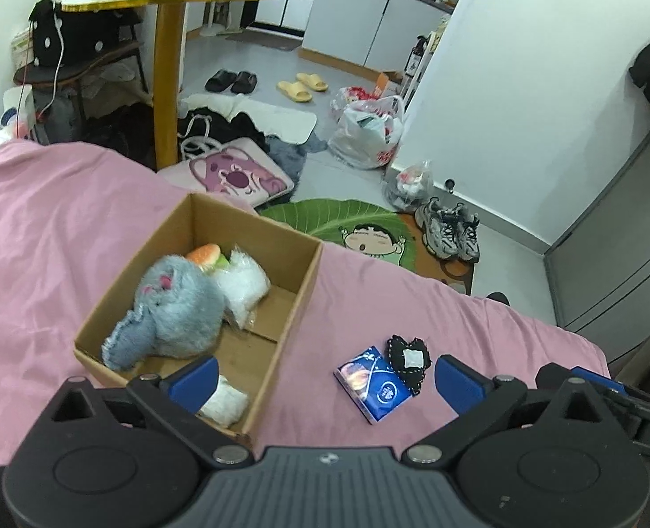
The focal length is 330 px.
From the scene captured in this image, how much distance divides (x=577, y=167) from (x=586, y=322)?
2.083 feet

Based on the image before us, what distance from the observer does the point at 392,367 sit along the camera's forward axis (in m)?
0.336

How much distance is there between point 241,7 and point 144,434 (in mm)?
3127

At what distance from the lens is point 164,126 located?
0.838 meters

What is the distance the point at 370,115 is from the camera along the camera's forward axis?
118.3cm

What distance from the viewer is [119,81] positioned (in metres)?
1.055

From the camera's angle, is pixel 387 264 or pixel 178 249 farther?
pixel 387 264

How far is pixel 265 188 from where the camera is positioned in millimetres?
1022

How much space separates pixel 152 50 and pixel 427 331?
1.469 meters

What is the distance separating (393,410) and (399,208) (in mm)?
1012

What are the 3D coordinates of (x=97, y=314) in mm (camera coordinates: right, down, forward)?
(-182, 38, 217)

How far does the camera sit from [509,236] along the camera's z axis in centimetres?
137.7

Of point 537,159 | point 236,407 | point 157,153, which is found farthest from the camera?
point 537,159

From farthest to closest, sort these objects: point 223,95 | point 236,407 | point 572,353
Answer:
point 223,95
point 572,353
point 236,407

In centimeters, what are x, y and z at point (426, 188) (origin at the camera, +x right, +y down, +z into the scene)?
(38.0, -28.6, 118.2)

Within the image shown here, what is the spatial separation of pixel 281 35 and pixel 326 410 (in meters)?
2.929

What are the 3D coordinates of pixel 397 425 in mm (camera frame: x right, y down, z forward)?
(76, 168, 311)

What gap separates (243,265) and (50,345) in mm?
240

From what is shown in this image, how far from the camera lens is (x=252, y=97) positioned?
1.532m

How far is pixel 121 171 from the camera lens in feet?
1.358

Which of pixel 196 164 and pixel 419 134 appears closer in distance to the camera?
pixel 196 164

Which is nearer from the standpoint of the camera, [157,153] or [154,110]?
[154,110]

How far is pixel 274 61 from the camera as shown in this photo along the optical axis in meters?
1.922
